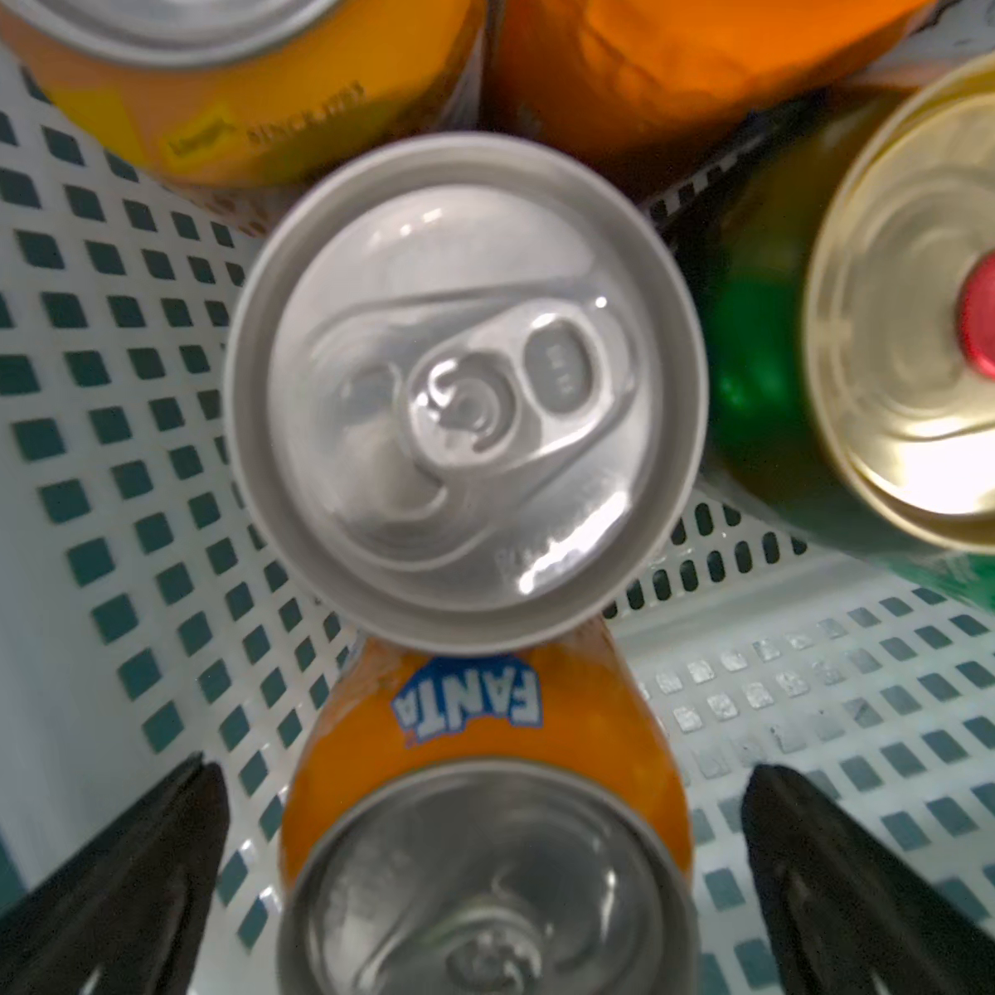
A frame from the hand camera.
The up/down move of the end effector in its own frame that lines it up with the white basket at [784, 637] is 36 mm down.
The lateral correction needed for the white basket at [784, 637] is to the right.
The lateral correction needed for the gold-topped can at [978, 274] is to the right.
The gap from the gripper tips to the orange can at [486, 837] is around 28 mm.
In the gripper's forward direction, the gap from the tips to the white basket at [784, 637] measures 78 mm.
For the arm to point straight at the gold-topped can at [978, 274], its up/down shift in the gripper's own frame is 79 mm up.
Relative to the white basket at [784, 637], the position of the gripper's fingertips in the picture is lower.
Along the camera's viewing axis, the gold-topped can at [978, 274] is 63 mm out.
